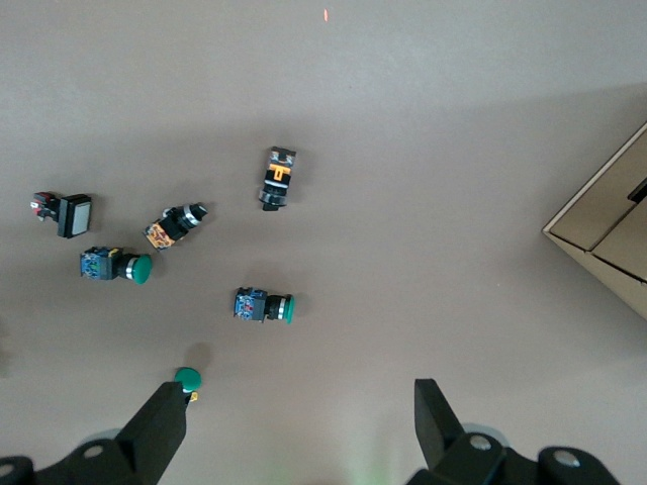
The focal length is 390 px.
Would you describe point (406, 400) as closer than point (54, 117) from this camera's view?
No

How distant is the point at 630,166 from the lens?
46.2 centimetres

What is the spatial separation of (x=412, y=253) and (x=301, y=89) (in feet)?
0.829

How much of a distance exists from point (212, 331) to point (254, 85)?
338 millimetres

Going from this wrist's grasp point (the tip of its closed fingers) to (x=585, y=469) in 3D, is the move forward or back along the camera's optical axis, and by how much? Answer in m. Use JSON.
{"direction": "back", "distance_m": 0.073}

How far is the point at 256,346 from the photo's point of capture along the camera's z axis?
1.869 ft

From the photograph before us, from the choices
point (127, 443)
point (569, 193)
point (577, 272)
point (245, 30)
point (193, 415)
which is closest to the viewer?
point (127, 443)

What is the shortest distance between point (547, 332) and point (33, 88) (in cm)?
74.7

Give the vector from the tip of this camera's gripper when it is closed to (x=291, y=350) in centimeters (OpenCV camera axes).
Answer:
(-3.9, 9.6, 41.1)

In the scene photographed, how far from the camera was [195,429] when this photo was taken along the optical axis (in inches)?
24.39

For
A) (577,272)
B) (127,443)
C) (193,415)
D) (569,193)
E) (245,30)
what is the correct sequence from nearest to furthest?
(127,443) → (245,30) → (569,193) → (577,272) → (193,415)

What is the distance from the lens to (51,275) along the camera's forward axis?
0.522 metres

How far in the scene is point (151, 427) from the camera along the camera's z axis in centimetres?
11.9

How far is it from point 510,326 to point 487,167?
9.56 inches

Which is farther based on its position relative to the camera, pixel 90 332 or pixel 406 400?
pixel 406 400

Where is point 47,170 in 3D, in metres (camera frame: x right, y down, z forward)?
(-0.343, -0.091, 0.476)

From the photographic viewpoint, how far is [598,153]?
1.608 feet

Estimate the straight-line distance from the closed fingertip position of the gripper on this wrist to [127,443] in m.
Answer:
0.069

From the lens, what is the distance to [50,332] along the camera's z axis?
55.2 cm

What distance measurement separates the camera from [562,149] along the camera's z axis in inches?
19.20

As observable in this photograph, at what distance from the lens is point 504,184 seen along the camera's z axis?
0.500m

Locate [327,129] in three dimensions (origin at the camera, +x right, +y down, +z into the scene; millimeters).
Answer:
(1, -138, 471)

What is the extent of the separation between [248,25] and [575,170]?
1.435ft

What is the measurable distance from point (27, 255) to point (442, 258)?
55.3cm

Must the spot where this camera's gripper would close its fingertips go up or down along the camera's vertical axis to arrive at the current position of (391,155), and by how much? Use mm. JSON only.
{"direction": "up", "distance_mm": 170}

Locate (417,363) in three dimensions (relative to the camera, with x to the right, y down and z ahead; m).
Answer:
(0.138, 0.180, 0.589)

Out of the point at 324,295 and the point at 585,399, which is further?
the point at 585,399
